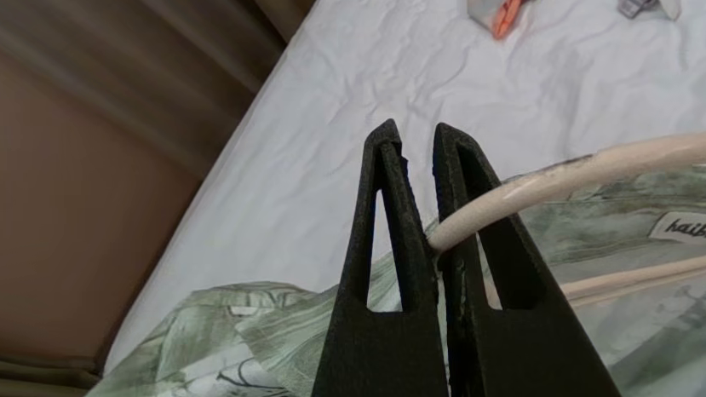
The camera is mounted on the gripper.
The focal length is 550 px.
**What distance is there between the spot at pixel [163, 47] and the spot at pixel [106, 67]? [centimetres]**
A string stretched from the spot at pixel [163, 47] to the spot at pixel [106, 67] would measure 19.2 centimetres.

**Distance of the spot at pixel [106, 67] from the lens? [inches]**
The range from the camera to the spot at pixel [106, 67] is 62.6 inches.

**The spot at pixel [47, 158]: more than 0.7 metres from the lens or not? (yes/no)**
Yes.

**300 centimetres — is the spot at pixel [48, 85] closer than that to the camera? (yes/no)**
Yes.

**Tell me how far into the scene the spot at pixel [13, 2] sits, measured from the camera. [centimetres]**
In camera coordinates, the spot at pixel [13, 2] has a depth of 136.7 centimetres.

